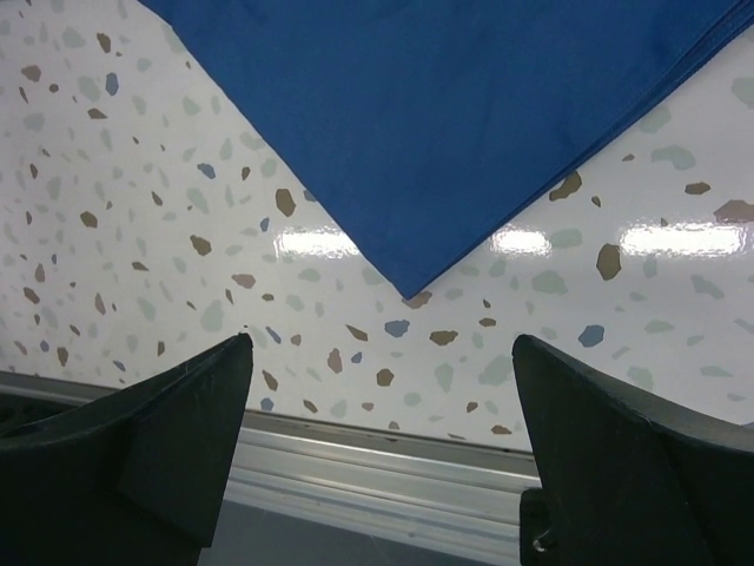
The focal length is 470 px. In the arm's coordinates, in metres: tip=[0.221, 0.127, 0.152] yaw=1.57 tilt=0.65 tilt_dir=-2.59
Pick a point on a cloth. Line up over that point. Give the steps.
Cloth: pixel (425, 117)
Going straight down, the gripper lands at: (472, 249)
Offset right in the picture ≈ -0.028 m
Offset up in the picture ≈ 0.072 m
Picture right, in the arm's axes = (cos(yaw), sin(yaw)) = (cos(1.57), sin(1.57)) = (0.001, 1.000)
Picture up, in the arm's axes = (-sin(yaw), cos(yaw)) = (-1.000, 0.001)
Move = offset right · picture right + offset up · picture up = -0.028 · (0.001, 1.000) + 0.072 · (-1.000, 0.001) = (-0.072, -0.028) m
Target = tip + move = (0.221, 0.127) + (-0.072, -0.028) = (0.149, 0.099) m
Distance to move = √((-0.072)² + (-0.028)²) = 0.077 m
Lined up to begin with (within 0.02 m)? 0.077 ≥ 0.02, so no
